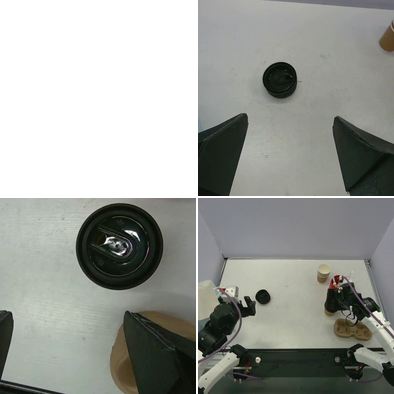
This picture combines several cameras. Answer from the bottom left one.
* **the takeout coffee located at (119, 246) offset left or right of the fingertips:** Right 5.3 cm
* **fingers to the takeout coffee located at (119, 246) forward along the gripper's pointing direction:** 8.5 cm
